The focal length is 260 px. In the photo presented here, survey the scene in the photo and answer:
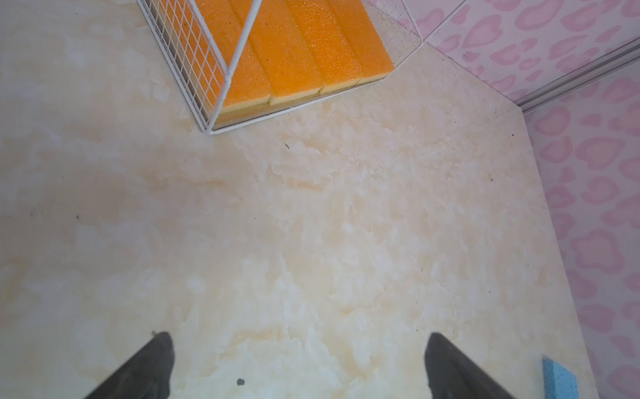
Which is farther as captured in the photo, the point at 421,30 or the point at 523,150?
the point at 523,150

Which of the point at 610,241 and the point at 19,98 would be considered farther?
the point at 610,241

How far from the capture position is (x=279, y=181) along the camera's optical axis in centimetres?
27.9

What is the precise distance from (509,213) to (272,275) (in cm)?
51.5

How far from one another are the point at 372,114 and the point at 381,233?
0.548ft

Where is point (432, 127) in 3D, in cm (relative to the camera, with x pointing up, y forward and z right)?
(11.9, 47.9, 19.4)

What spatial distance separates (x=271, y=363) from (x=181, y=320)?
8.5 cm

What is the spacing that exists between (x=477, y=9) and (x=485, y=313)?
52.1 centimetres

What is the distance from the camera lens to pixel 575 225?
67.0cm

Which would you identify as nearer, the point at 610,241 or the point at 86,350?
the point at 86,350

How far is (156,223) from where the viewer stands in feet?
0.665

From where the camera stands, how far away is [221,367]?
205 mm

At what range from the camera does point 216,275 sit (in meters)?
0.220

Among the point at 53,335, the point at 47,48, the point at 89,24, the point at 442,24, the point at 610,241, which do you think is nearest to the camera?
the point at 53,335

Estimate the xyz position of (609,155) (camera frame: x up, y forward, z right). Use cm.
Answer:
(9.2, 64.3, 63.8)

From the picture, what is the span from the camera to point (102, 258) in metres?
0.177

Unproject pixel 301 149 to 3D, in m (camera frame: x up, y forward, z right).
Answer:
(0.055, 0.305, -0.024)

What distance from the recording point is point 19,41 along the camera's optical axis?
181 mm

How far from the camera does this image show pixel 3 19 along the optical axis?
17.9 cm

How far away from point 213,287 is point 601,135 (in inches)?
34.42

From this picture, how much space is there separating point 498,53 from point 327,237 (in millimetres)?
622

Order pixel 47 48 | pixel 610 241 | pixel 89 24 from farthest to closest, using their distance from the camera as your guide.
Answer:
1. pixel 610 241
2. pixel 89 24
3. pixel 47 48

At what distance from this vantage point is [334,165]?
0.328 meters
